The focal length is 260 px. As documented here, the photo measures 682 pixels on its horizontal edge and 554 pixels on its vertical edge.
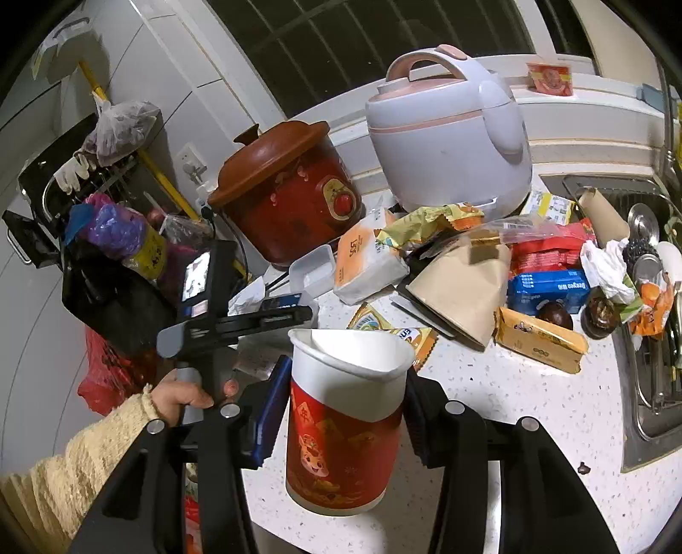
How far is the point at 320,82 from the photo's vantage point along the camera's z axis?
0.460 m

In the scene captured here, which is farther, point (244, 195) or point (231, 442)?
point (244, 195)

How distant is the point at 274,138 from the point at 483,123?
275 mm

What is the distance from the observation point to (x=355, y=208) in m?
0.390

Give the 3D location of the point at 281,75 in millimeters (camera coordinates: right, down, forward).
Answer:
(-152, -536, 456)

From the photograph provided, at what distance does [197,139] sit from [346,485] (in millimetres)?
714

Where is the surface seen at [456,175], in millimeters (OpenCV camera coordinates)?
(117, -124, 234)

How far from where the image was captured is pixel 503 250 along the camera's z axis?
0.197 metres

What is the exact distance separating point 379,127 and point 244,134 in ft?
0.734

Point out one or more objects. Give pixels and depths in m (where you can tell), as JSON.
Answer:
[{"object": "blue packet", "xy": [545, 289], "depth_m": 0.176}, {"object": "sink", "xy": [647, 347]}, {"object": "red slow cooker", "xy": [290, 200], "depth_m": 0.340}, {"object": "counter", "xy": [533, 408], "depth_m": 0.159}, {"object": "cardboard tube", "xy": [605, 212]}, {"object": "white rice cooker", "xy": [447, 128], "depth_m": 0.199}]

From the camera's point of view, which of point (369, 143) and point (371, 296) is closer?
point (371, 296)

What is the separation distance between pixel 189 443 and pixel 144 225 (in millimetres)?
569

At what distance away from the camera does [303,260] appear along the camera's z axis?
40.2cm

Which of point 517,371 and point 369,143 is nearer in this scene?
point 517,371

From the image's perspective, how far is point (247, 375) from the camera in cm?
33.0

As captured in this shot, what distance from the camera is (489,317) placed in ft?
0.641

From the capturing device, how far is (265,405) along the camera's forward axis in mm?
79

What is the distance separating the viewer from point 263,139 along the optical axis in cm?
32.0
